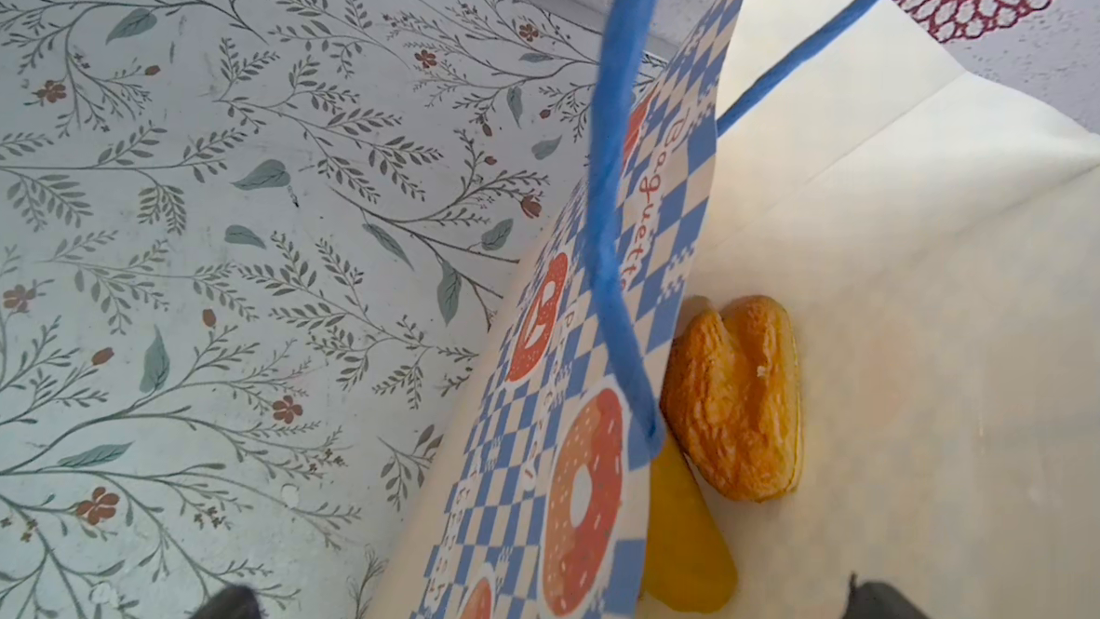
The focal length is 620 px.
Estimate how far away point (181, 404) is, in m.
0.326
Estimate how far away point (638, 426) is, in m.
0.124
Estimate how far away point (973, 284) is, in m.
0.249
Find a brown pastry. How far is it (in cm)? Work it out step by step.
Pixel: (731, 398)
Edge pixels: (726, 307), (735, 499)
Size in the image = sqrt((735 - 726)**2 + (499 - 307)**2) = 192 px
True size ~ 10.1 cm
Distance from the camera = focal length * true size / size in the image = 620 * 10.1 / 192 = 32.6 cm
